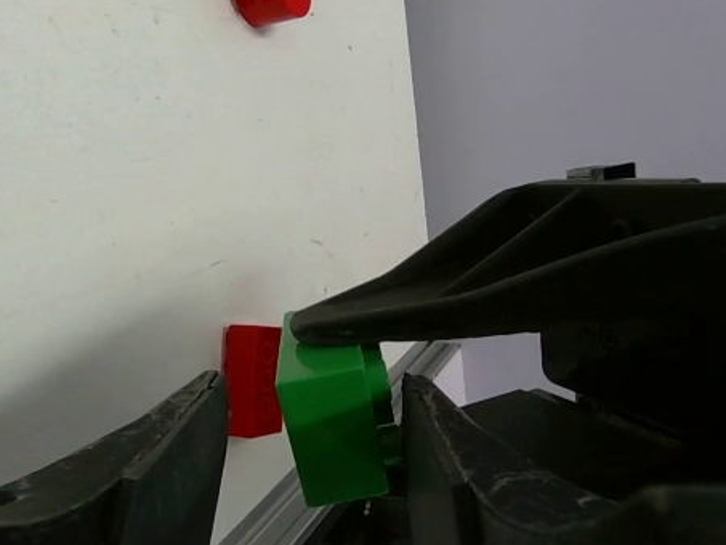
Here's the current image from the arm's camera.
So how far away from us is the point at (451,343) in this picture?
76.3 cm
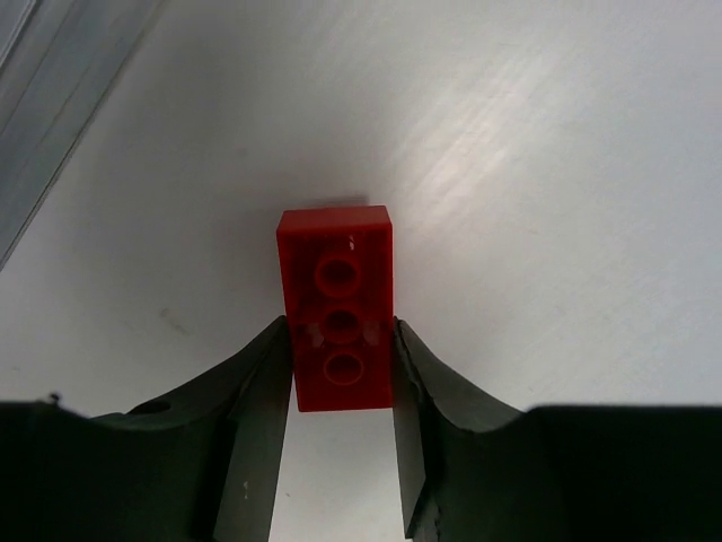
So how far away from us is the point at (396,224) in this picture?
15.4 cm
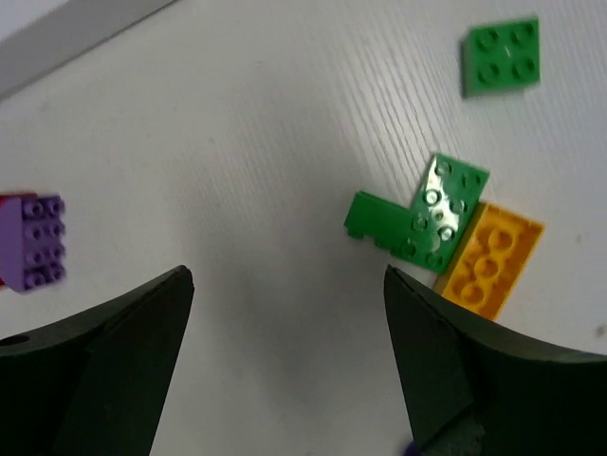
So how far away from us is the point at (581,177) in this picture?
20.4 cm
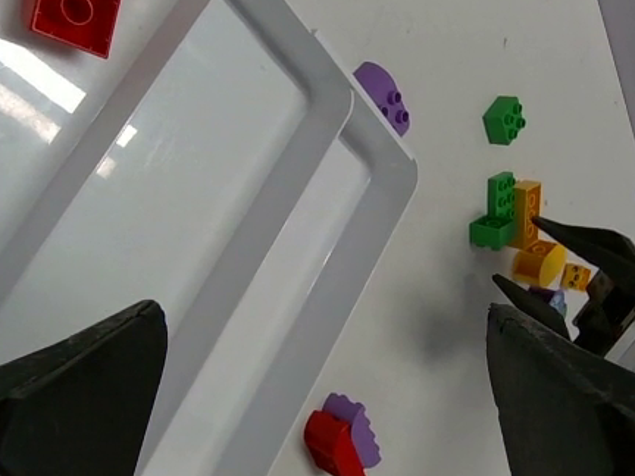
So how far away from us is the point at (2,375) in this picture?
9.6 cm
